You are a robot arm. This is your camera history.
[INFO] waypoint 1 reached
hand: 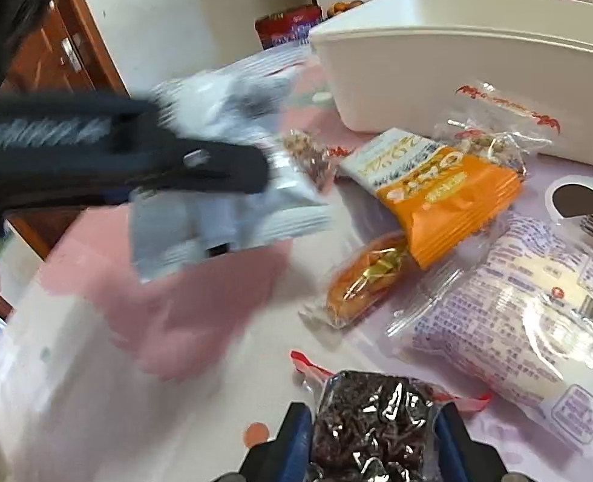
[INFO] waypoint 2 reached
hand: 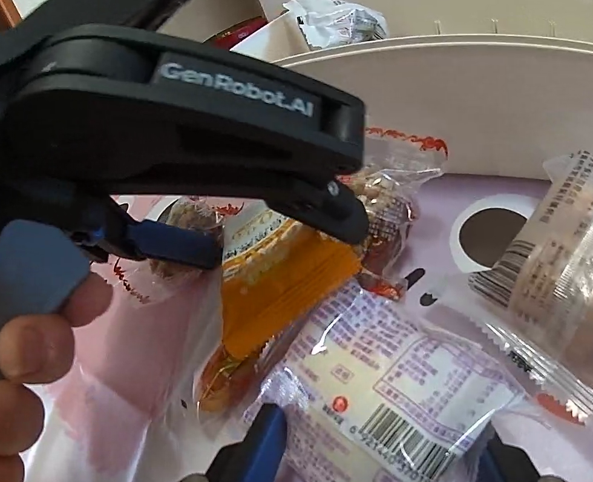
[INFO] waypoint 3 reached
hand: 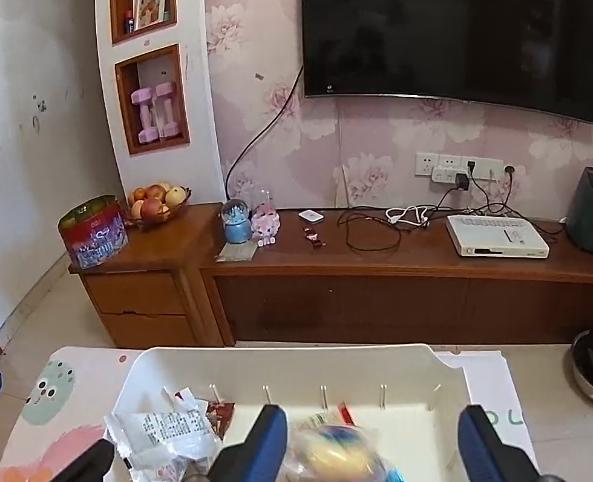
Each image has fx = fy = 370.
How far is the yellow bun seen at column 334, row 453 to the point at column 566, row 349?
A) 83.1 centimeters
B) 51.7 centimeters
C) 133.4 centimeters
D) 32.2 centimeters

C

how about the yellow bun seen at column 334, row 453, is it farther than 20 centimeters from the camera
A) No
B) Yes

B

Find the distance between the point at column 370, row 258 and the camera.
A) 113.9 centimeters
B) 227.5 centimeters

A

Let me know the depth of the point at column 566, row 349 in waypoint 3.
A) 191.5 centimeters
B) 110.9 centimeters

B

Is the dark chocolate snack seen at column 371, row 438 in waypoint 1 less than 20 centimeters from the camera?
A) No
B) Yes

B

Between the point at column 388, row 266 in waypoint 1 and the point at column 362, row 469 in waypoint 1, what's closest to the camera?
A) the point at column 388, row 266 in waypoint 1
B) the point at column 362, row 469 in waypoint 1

B

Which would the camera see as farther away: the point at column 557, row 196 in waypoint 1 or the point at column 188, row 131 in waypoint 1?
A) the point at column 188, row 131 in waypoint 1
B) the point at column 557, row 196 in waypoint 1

B

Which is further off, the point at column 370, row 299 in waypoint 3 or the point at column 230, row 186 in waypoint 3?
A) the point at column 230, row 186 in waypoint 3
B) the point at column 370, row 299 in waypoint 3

A

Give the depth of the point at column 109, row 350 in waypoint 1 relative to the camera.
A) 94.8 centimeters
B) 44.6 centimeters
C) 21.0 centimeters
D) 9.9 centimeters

C

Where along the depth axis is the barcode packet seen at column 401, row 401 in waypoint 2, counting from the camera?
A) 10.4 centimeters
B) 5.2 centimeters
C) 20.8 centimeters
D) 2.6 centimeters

A

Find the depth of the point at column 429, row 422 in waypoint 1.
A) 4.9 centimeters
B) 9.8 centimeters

B

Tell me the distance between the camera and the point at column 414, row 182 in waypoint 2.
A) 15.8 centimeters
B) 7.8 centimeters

A

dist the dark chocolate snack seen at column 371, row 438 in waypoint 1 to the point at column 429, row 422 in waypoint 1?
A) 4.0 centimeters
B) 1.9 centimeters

B

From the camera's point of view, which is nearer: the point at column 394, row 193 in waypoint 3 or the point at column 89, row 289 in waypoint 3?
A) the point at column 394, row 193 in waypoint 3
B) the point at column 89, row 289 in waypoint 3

B

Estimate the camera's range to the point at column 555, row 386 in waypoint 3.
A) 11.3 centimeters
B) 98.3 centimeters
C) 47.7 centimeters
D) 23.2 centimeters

B

